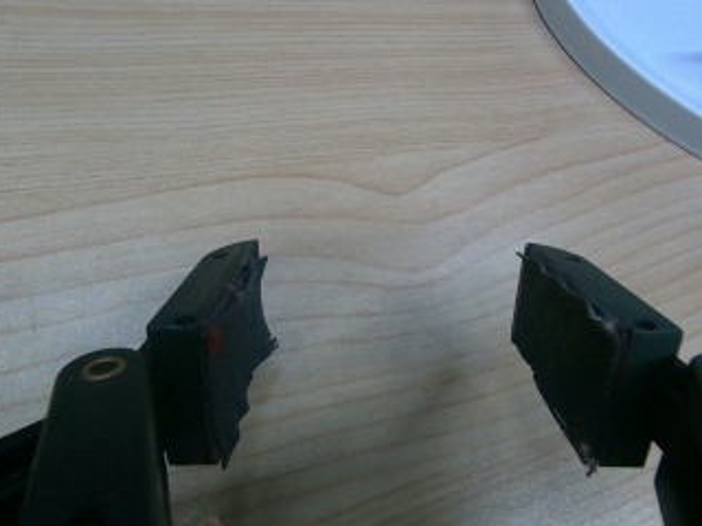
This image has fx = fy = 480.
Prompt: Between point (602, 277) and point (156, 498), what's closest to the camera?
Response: point (156, 498)

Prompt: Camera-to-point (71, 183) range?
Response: 5.1 inches

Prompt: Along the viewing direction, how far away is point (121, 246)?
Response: 4.8 inches

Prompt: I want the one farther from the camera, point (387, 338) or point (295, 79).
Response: point (295, 79)

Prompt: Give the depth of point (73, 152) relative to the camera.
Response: 5.3 inches

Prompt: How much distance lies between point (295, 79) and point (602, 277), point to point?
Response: 4.7 inches

